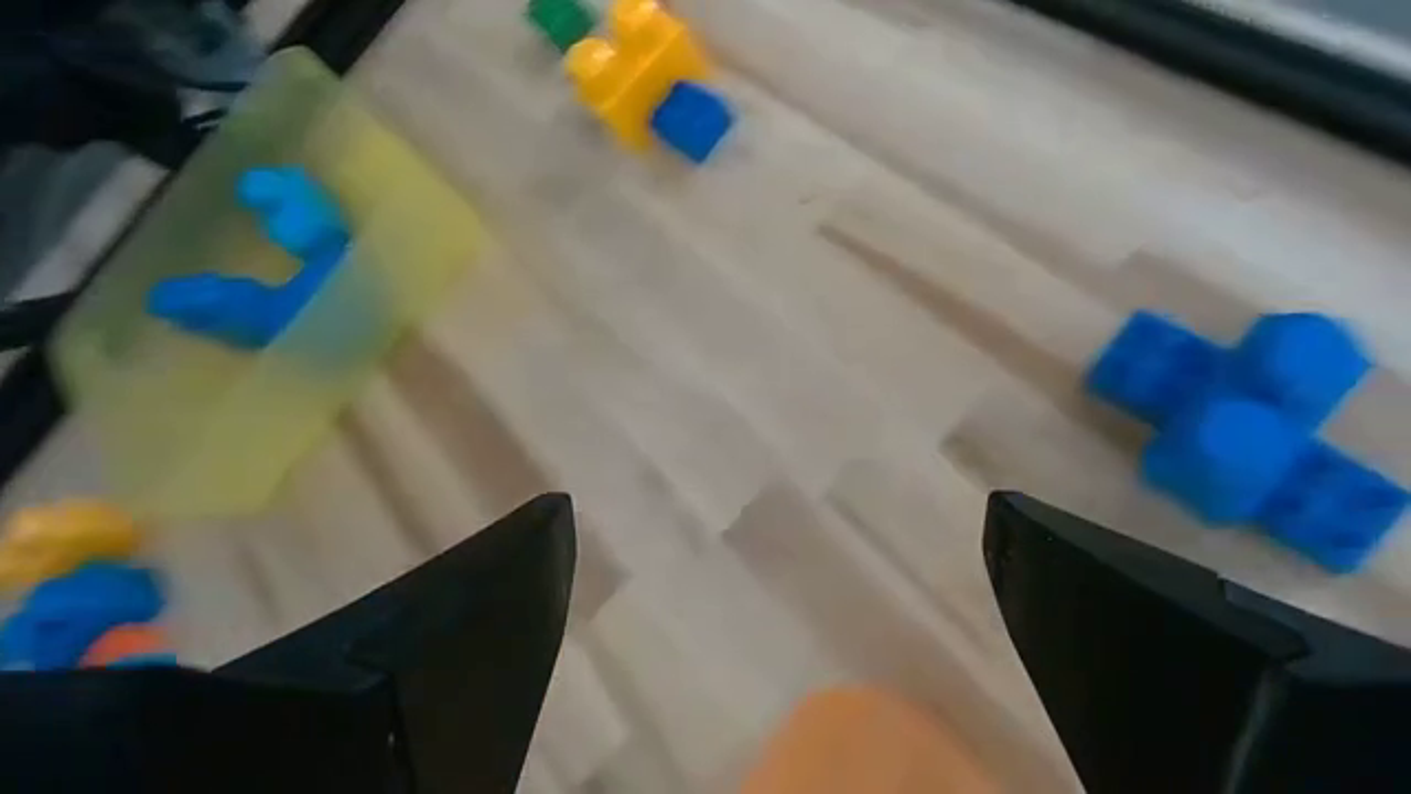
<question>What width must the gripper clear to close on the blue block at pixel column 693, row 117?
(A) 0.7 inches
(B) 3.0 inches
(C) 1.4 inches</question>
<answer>C</answer>
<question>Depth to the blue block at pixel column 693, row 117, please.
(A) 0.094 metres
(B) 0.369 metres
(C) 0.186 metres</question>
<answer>B</answer>
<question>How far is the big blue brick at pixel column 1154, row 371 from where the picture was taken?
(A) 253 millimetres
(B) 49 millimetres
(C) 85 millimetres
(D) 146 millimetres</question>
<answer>A</answer>
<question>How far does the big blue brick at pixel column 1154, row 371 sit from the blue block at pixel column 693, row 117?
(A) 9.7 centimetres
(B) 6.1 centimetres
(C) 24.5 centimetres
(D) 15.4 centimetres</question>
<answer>C</answer>
